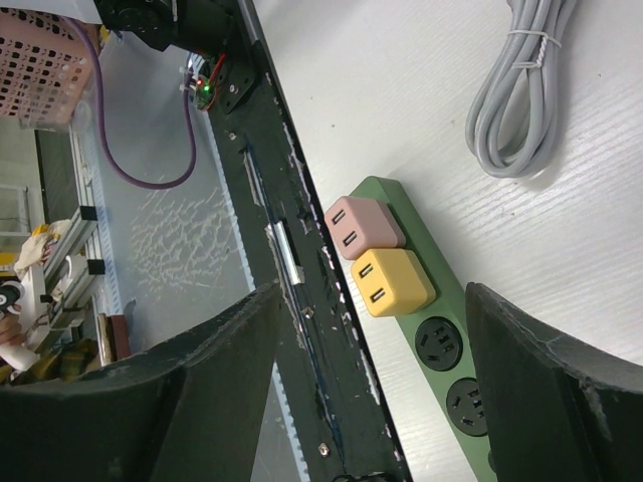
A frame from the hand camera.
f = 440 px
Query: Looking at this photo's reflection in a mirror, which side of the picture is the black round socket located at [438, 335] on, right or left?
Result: Left.
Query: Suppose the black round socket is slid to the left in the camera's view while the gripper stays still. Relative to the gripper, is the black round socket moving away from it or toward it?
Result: Toward it.
